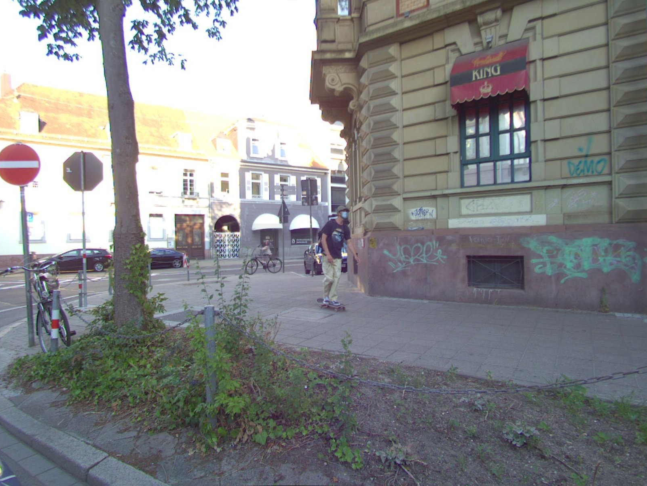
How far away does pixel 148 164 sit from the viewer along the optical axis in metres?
30.2

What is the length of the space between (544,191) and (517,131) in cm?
114

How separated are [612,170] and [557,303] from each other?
6.88ft

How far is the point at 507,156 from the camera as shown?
7147 mm

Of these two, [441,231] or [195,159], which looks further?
[195,159]

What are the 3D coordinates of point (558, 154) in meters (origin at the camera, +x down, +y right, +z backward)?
(-1.38, 3.73, -6.73)

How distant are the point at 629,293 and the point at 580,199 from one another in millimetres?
1502

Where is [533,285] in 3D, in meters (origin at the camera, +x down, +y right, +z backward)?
(0.67, 3.38, -6.79)

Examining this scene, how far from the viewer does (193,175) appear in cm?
3252

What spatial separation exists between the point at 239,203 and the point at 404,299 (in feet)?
94.8

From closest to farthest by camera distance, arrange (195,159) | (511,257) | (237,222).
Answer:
1. (511,257)
2. (195,159)
3. (237,222)

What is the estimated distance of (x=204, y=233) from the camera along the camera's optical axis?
108 ft

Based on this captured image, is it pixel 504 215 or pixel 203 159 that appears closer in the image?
pixel 504 215

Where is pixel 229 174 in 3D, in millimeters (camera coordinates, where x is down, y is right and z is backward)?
(-5779, -8199, -34422)

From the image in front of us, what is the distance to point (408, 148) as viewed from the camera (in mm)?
7991

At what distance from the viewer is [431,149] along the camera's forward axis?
7.73 m

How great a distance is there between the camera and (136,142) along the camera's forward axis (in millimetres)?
4815

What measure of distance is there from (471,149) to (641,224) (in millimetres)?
2709

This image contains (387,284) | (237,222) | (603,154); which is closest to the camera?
(603,154)

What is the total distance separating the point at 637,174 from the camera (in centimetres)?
612

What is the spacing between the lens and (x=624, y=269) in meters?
6.20

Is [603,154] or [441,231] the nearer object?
[603,154]

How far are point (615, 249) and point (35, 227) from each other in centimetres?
3078
